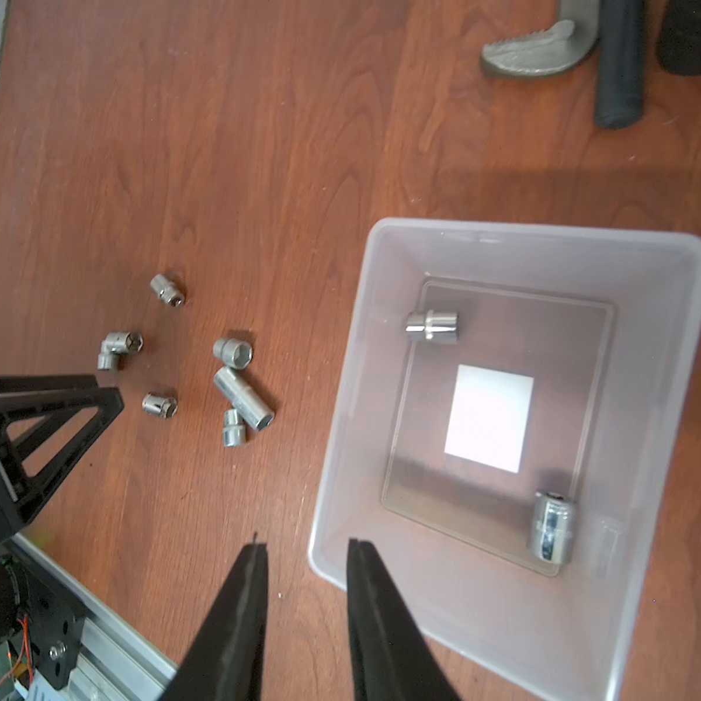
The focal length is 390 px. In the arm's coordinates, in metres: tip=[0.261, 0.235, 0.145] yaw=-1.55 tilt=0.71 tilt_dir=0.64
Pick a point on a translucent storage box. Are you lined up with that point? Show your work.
Translucent storage box: at (667, 254)
Spot straight below the gripper: (423, 467)
Offset right in the image: about 0.091 m
Offset up in the image: about 0.081 m
Image right, in the arm's axes = (cos(yaw), sin(yaw)) = (cos(-1.55), sin(-1.55)) = (0.021, -1.000)
Image up, in the arm's axes = (-sin(yaw), cos(yaw)) = (1.000, 0.021)
Move = offset right * image right + offset up * image up = 0.091 * (0.021, -1.000) + 0.081 * (1.000, 0.021) = (0.083, -0.089) m
Goal = tip + move = (0.261, 0.235) + (0.083, -0.089) = (0.344, 0.146) m
Length of the move = sqrt(0.083^2 + (-0.089)^2) = 0.122 m
Lined up (within 0.02 m)? 0.122 >= 0.02, so no
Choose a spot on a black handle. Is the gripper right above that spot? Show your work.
Black handle: at (621, 73)
Spot straight below the gripper: (423, 467)
Offset right in the image: about 0.096 m
Offset up in the image: about 0.175 m
Image right, in the arm's axes = (cos(yaw), sin(yaw)) = (cos(-1.55), sin(-1.55)) = (0.021, -1.000)
Image up, in the arm's axes = (-sin(yaw), cos(yaw)) = (1.000, 0.021)
Move = offset right * image right + offset up * image up = 0.096 * (0.021, -1.000) + 0.175 * (1.000, 0.021) = (0.177, -0.092) m
Goal = tip + move = (0.261, 0.235) + (0.177, -0.092) = (0.438, 0.143) m
Length of the move = sqrt(0.177^2 + (-0.092)^2) = 0.199 m
Lined up (within 0.02 m)? 0.199 >= 0.02, so no
